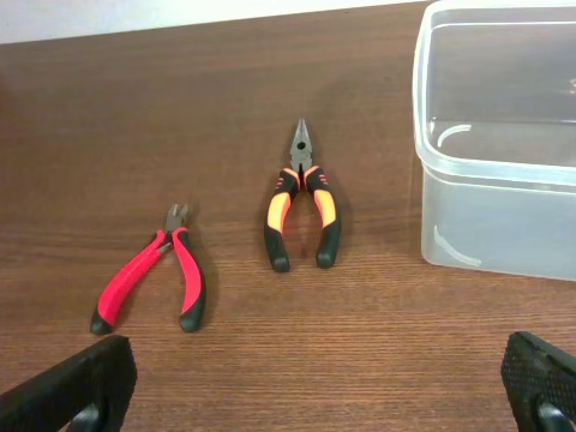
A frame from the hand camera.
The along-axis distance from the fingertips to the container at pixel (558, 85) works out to 264 mm.
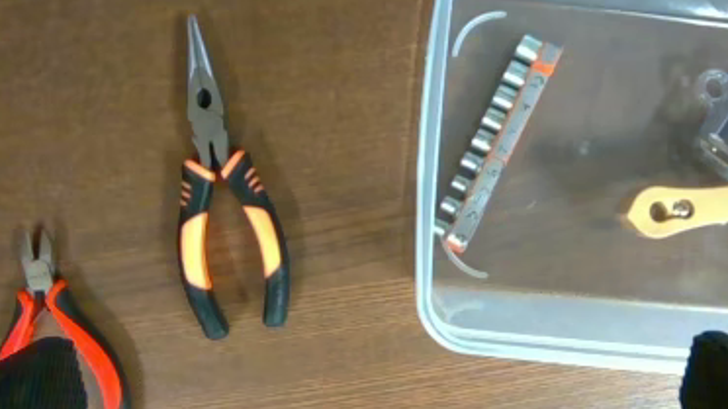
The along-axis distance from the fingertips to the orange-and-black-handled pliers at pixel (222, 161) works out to 218 mm.
